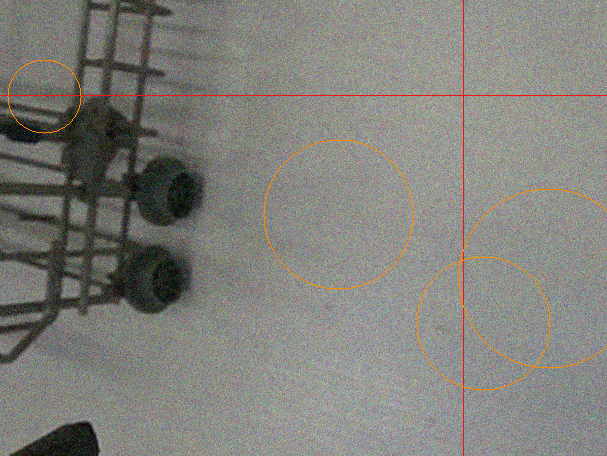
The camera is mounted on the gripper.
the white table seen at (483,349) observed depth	15 inches
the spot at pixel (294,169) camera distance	17 inches
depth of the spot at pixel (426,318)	16 inches
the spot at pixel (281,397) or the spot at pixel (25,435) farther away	the spot at pixel (25,435)
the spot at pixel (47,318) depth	16 inches
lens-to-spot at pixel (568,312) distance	14 inches
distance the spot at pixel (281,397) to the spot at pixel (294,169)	5 inches
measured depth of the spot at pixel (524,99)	15 inches
